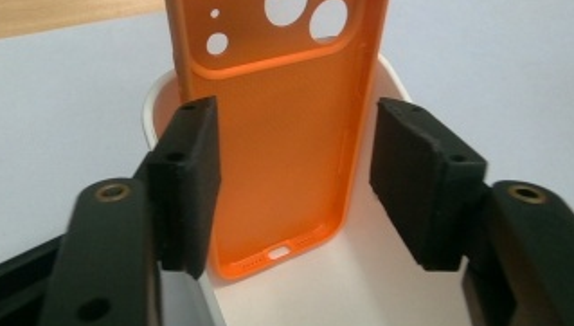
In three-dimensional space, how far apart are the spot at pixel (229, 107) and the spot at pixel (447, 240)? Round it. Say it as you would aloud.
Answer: Eight centimetres
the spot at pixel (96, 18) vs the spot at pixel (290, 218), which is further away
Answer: The spot at pixel (96, 18)
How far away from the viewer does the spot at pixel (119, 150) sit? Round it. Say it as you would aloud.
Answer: Twenty-one centimetres
